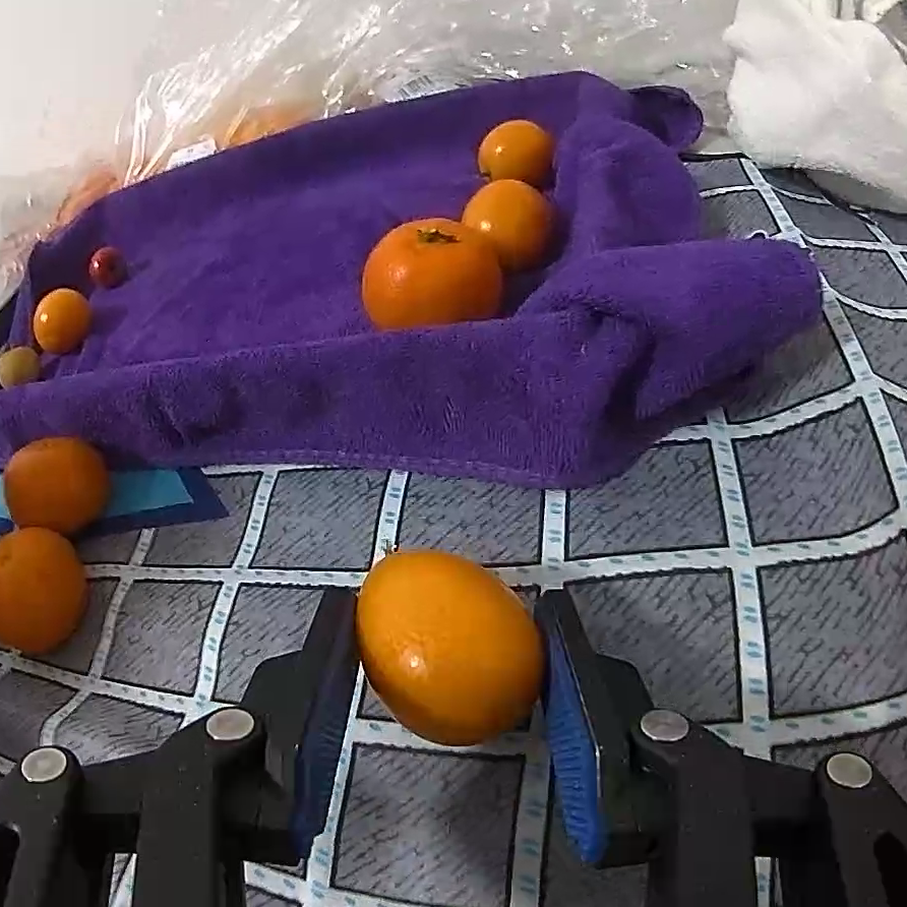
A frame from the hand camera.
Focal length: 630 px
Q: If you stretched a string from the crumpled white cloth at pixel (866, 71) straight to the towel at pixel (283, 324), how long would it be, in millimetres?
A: 241 millimetres
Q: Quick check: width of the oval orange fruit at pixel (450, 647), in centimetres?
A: 3.2 centimetres
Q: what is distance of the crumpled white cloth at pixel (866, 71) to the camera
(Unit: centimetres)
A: 15.5 centimetres
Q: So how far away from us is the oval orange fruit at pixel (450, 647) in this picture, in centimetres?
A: 10.0 centimetres
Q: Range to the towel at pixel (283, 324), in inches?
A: 9.2 inches
